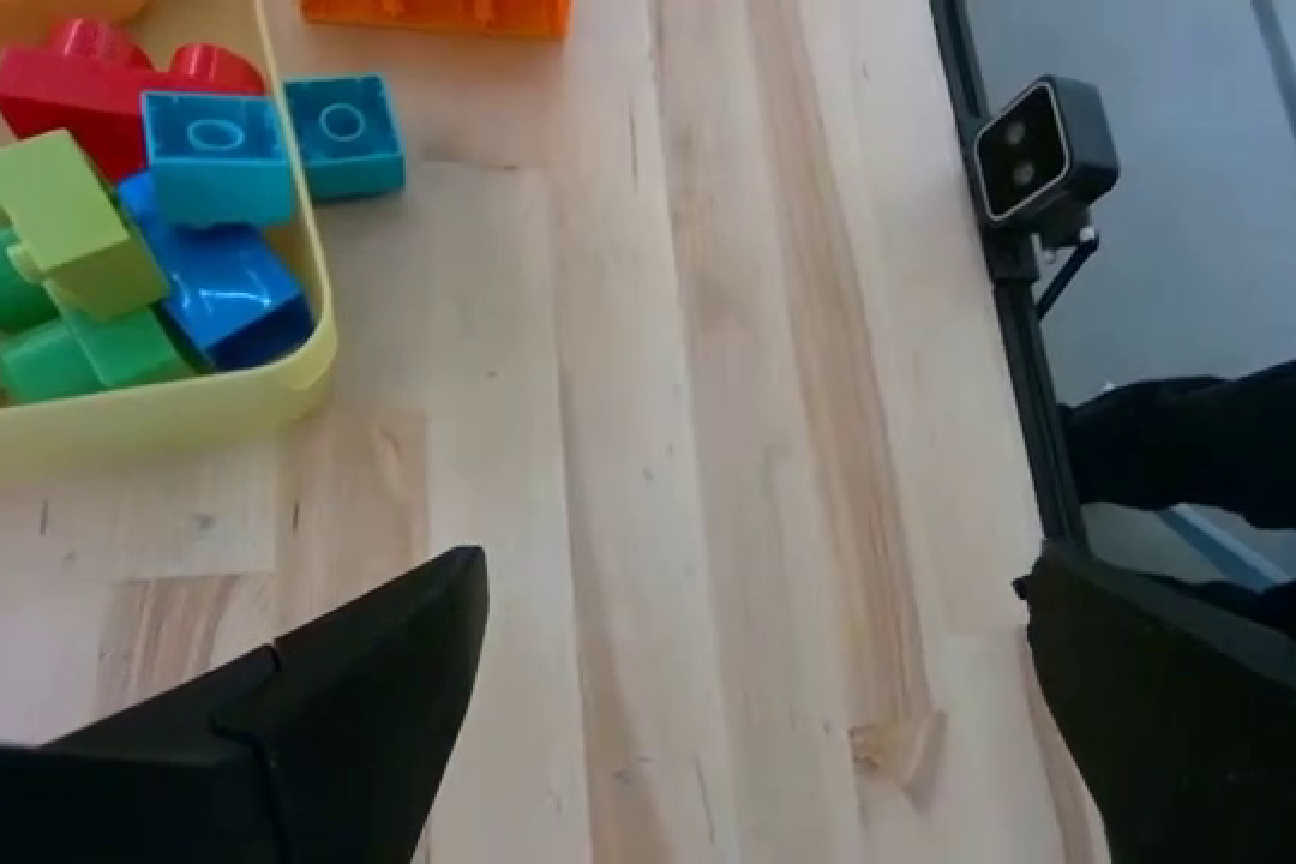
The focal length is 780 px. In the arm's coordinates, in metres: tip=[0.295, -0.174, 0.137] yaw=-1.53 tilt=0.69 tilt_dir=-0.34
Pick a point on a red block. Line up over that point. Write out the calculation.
Red block: at (68, 85)
Where the gripper would land: (577, 625)
Gap right in the picture ≈ -0.153 m
Gap up in the picture ≈ 0.142 m
Picture right, in the arm's axes = (cos(yaw), sin(yaw)) = (cos(-1.53), sin(-1.53)) = (0.041, -0.999)
Picture up, in the arm's axes = (-sin(yaw), cos(yaw)) = (0.999, 0.041)
Move = gap right × picture right + gap up × picture up = -0.153 × (0.041, -0.999) + 0.142 × (0.999, 0.041) = (0.136, 0.159) m
Target = tip + move = (0.295, -0.174) + (0.136, 0.159) = (0.431, -0.015) m
Distance to move = √(0.136² + 0.159²) = 0.209 m
Lined up already (within 0.02 m)? 0.209 ≥ 0.02, so no
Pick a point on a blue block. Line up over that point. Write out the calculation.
Blue block: at (219, 164)
Where the gripper would land: (577, 625)
Gap right in the picture ≈ -0.106 m
Gap up in the picture ≈ 0.111 m
Picture right, in the arm's axes = (cos(yaw), sin(yaw)) = (cos(-1.53), sin(-1.53)) = (0.041, -0.999)
Picture up, in the arm's axes = (-sin(yaw), cos(yaw)) = (0.999, 0.041)
Move = gap right × picture right + gap up × picture up = -0.106 × (0.041, -0.999) + 0.111 × (0.999, 0.041) = (0.107, 0.110) m
Target = tip + move = (0.295, -0.174) + (0.107, 0.110) = (0.402, -0.064) m
Distance to move = √(0.107² + 0.110²) = 0.153 m
Lined up already (within 0.02 m)? 0.153 ≥ 0.02, so no
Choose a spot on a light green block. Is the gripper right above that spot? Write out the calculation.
Light green block: at (80, 253)
Where the gripper would land: (577, 625)
Gap right in the picture ≈ -0.128 m
Gap up in the picture ≈ 0.078 m
Picture right, in the arm's axes = (cos(yaw), sin(yaw)) = (cos(-1.53), sin(-1.53)) = (0.041, -0.999)
Picture up, in the arm's axes = (-sin(yaw), cos(yaw)) = (0.999, 0.041)
Move = gap right × picture right + gap up × picture up = -0.128 × (0.041, -0.999) + 0.078 × (0.999, 0.041) = (0.073, 0.131) m
Target = tip + move = (0.295, -0.174) + (0.073, 0.131) = (0.368, -0.043) m
Distance to move = √(0.073² + 0.131²) = 0.150 m
Lined up (within 0.02 m)? 0.150 ≥ 0.02, so no
